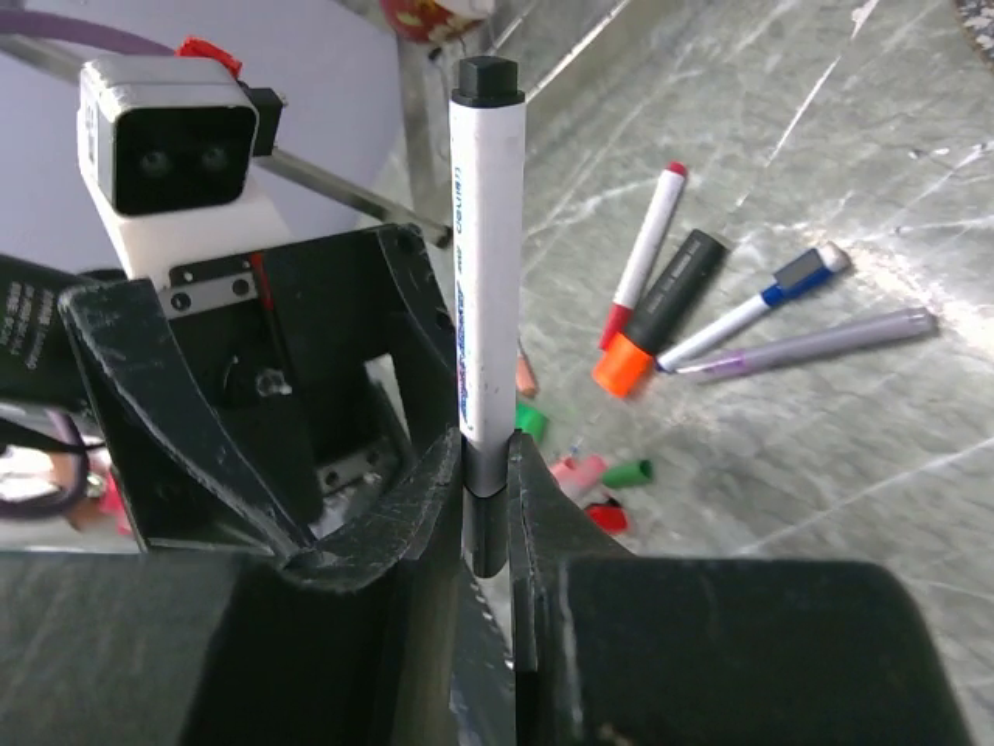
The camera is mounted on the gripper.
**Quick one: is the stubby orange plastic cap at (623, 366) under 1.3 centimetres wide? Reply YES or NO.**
NO

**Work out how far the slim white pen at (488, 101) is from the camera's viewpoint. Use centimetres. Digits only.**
9.4

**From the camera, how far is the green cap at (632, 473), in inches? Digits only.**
13.5

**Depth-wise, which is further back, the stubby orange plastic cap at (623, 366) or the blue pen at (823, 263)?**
stubby orange plastic cap

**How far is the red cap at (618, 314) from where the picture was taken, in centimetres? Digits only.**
38.0

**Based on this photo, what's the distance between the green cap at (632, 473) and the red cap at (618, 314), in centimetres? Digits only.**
9.9

